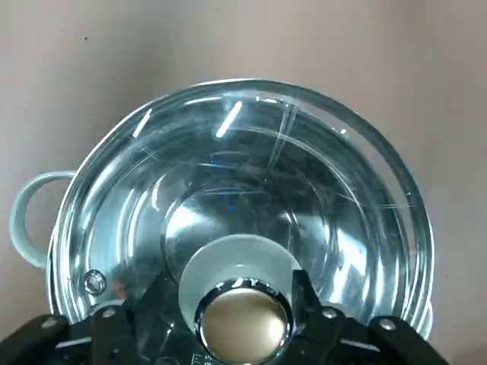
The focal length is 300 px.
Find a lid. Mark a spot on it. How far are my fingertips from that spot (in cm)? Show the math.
Where the fingertips would meet: pixel (229, 282), depth: about 15.6 cm
Lid: pixel (269, 160), depth: about 20.5 cm
Forward = object depth - fingertip depth = 20.5 - 15.6 = 4.9 cm
Right of the fingertips: about 2.5 cm
Down from the fingertips: about -6.9 cm
Total distance = sqrt(forward^2 + right^2 + down^2) = sqrt(4.9^2 + 2.5^2 + (-6.9)^2) = 8.8 cm
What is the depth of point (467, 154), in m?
0.34
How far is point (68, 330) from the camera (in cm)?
10.1
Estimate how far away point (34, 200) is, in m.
0.31
